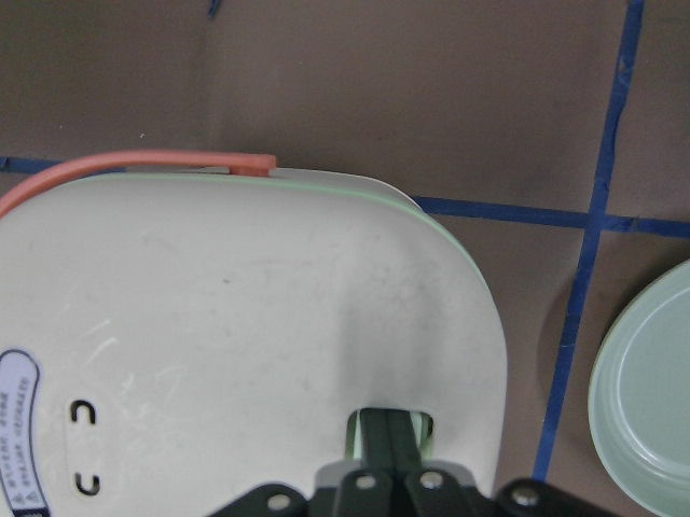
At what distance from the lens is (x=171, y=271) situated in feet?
0.467

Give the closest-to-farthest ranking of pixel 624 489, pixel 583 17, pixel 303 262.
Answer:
pixel 303 262
pixel 583 17
pixel 624 489

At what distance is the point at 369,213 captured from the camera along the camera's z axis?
0.483 ft

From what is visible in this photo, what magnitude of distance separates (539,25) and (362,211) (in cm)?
21.7

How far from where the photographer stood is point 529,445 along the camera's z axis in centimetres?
35.3

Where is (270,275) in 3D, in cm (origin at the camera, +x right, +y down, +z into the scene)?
(-2.3, 0.6, 14.1)

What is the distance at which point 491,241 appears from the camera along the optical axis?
322 millimetres

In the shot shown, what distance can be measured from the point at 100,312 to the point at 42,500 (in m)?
0.069

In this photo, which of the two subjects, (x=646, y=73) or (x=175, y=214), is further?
(x=646, y=73)

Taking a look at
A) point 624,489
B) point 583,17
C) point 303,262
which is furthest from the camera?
point 624,489

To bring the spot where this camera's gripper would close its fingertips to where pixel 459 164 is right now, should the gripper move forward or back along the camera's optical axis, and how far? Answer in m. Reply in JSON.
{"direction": "forward", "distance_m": 0.152}

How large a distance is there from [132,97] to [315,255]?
23.5 centimetres

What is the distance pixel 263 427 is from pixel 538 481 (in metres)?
0.078

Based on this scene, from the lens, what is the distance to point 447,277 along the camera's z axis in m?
0.146

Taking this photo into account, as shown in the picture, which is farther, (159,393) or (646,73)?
(646,73)

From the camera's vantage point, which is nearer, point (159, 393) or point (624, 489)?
point (159, 393)

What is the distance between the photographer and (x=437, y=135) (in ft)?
1.013

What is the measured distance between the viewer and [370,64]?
302 mm

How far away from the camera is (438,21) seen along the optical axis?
0.294 metres

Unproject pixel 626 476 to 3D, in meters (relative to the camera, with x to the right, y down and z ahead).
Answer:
(0.185, 0.149, 0.334)

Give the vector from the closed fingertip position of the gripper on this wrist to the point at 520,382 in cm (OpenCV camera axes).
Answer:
(10.5, 2.8, 18.3)

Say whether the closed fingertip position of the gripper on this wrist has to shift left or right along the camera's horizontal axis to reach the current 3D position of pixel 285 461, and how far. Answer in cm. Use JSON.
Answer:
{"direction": "left", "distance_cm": 3.1}

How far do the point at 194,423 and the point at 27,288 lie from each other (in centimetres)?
6.3

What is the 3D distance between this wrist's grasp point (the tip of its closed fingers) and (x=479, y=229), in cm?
19.2

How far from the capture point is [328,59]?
0.991 ft

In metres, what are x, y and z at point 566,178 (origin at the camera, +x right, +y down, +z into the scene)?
(0.134, -0.048, 0.311)

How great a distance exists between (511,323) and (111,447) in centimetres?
25.6
